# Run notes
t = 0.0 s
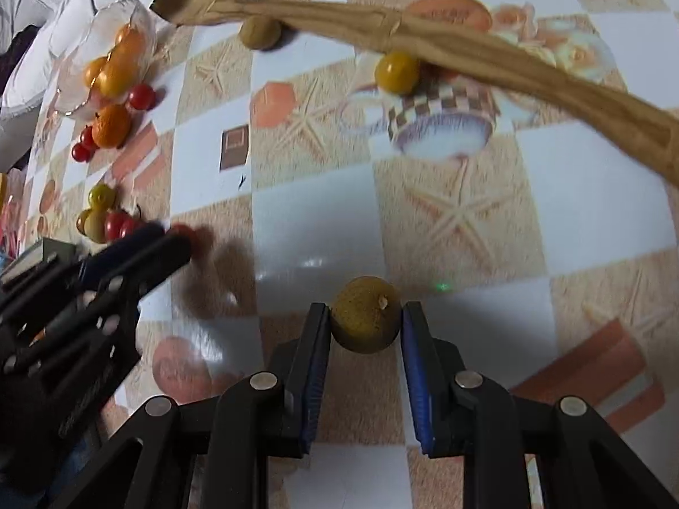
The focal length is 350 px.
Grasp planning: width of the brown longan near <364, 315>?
0.9 in

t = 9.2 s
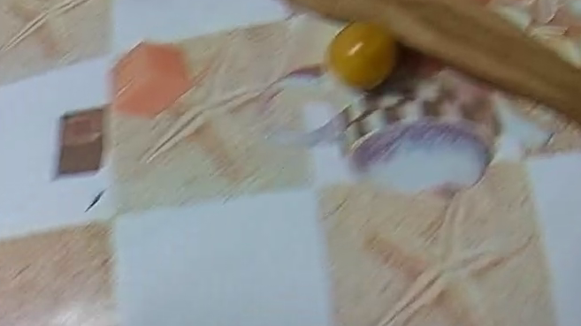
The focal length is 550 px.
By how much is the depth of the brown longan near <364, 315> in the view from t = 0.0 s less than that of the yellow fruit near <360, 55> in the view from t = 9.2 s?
1.7 in

